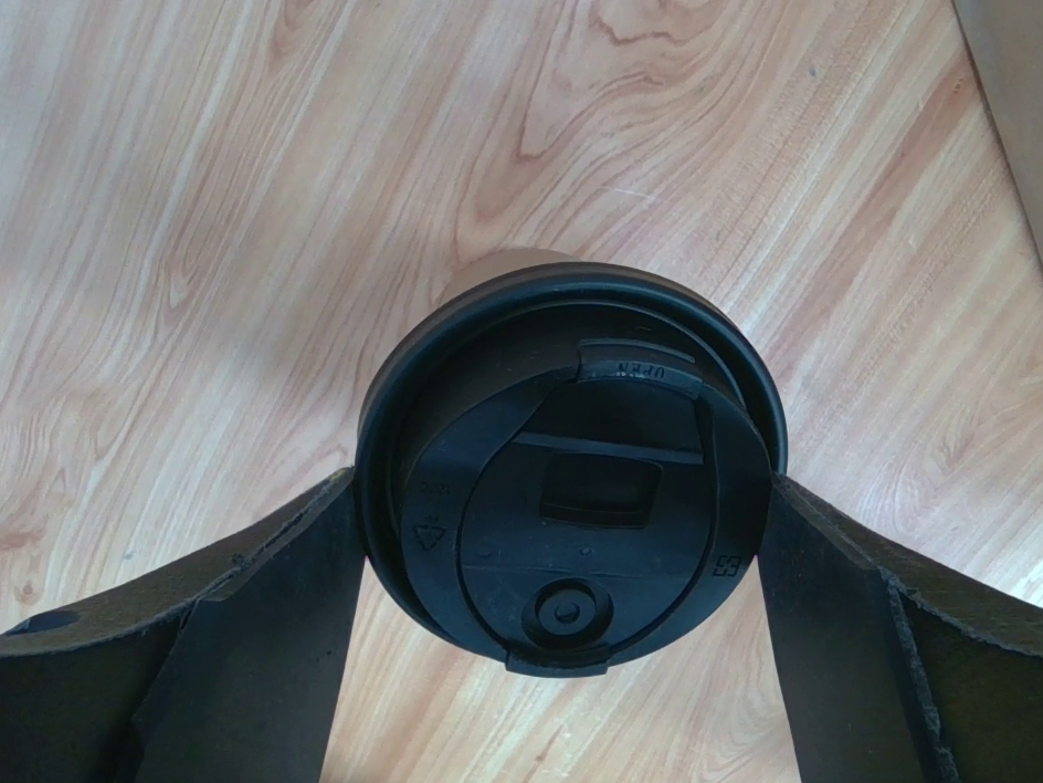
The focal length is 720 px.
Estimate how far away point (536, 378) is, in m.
0.115
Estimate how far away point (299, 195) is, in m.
0.199
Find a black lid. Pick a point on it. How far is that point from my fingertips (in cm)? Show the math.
Where the fingertips would meet: pixel (565, 496), depth ≈ 14.9 cm
Black lid: pixel (573, 473), depth ≈ 12.5 cm
Forward = object depth - fingertip depth = 12.5 - 14.9 = -2.4 cm
Right of the fingertips ≈ 0.2 cm
Down from the fingertips ≈ -0.7 cm
Total distance = sqrt(forward^2 + right^2 + down^2) = sqrt((-2.4)^2 + 0.2^2 + (-0.7)^2) = 2.5 cm
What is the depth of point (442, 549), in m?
0.128
